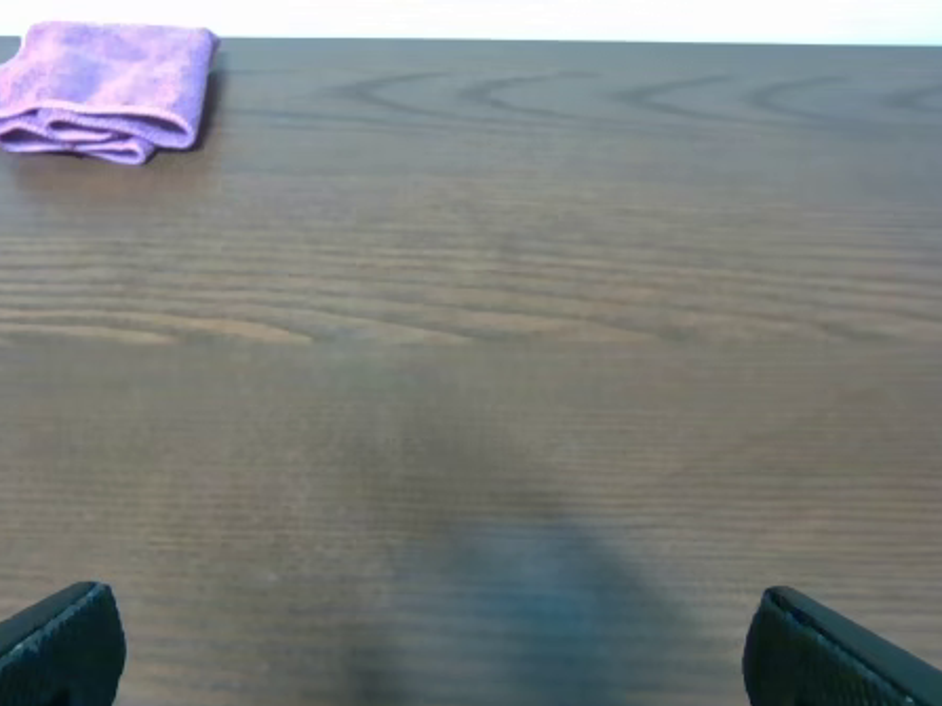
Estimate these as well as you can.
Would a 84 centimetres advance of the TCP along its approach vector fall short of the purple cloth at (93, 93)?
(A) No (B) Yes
A
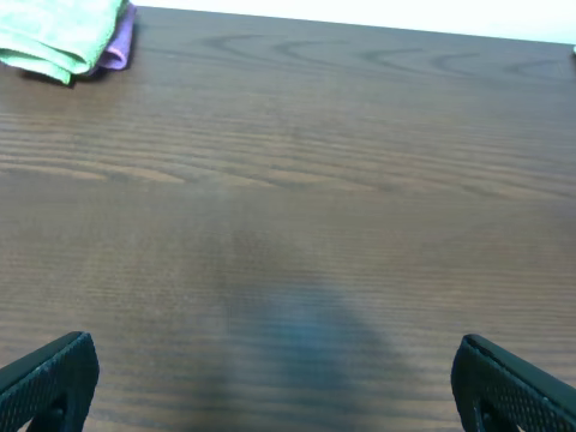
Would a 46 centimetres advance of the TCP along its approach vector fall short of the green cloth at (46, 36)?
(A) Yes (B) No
B
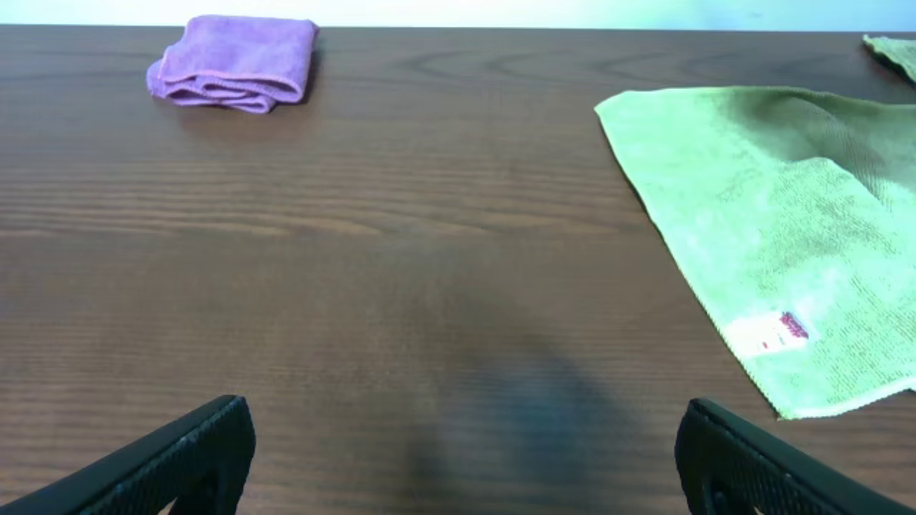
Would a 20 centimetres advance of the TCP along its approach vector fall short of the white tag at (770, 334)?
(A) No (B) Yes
A
